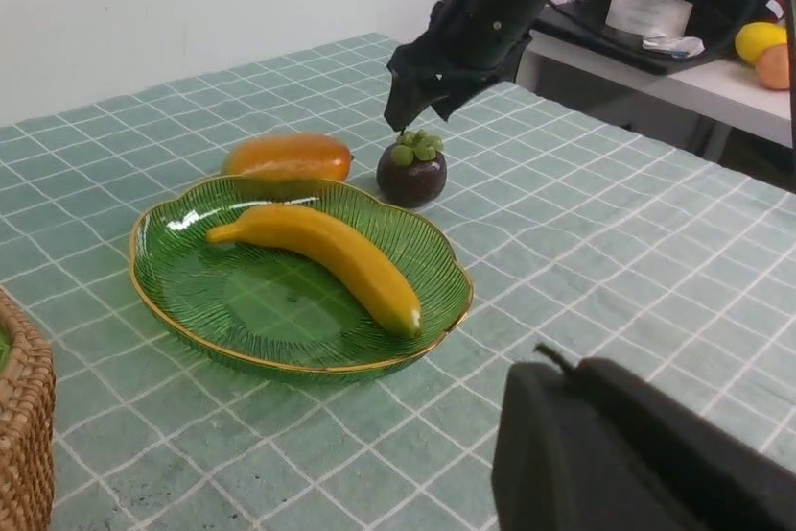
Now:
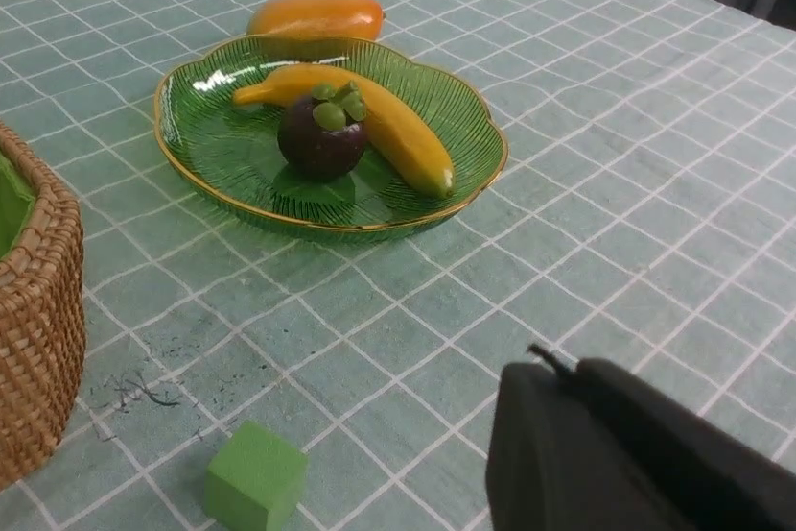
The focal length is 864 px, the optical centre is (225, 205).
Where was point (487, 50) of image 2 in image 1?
[451, 190]
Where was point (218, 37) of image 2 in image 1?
[193, 176]
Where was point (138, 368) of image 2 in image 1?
[106, 518]
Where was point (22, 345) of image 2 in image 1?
out of view
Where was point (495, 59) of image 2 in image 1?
[459, 199]
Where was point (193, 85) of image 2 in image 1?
[168, 225]
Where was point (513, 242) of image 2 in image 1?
[481, 383]
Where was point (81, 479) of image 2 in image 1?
out of view
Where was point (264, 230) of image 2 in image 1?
[235, 371]
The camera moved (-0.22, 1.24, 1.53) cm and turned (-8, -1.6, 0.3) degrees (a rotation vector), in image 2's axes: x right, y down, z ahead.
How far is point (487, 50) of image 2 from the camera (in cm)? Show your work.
In image 1: (451, 190)
Lens distortion: small
Corrected for the turn = (451, 190) rotated by (8, 1.6, -0.3) degrees = (480, 66)
Parallax in y = 66 - 50 = 16 px
Pixels from centre = 66 - 205 = -139 px
Depth = (focal length * move down - pixels from centre * move ahead) / parallax = (864 * 1.24 - (-139) * 1.53) / 16 = (1071.36 - (-212.67)) / 16 = 1284.03 / 16 = 80.3 cm
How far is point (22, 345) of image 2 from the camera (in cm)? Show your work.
In image 1: out of view, so can't triangulate
Depth: about 36.3 cm
